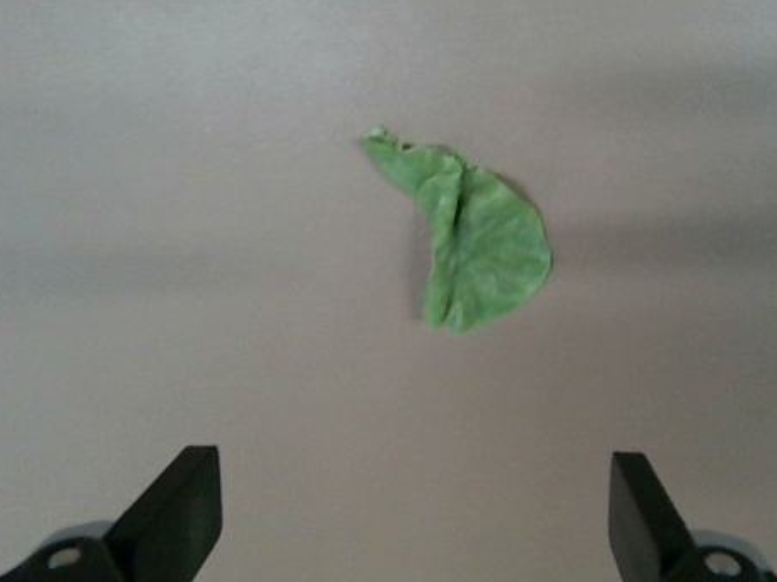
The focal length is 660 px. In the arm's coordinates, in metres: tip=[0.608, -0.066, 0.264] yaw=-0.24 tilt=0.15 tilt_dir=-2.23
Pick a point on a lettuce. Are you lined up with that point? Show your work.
Lettuce: at (477, 243)
Where the gripper would land: (466, 237)
Error right in the image ≈ 0.007 m
Error up in the image ≈ -0.003 m
Image right, in the arm's axes = (cos(yaw), sin(yaw)) = (cos(-0.24), sin(-0.24)) = (0.971, -0.238)
Image up, in the arm's axes = (-sin(yaw), cos(yaw)) = (0.238, 0.971)
Move = error right · image right + error up · image up = 0.007 · (0.971, -0.238) + (-0.003) · (0.238, 0.971) = (0.006, -0.005) m
Target = tip + move = (0.608, -0.066) + (0.006, -0.005) = (0.614, -0.071) m
Distance to move = √(0.006² + (-0.005)²) = 0.008 m
Lined up (within 0.02 m)? 0.008 < 0.02, so yes
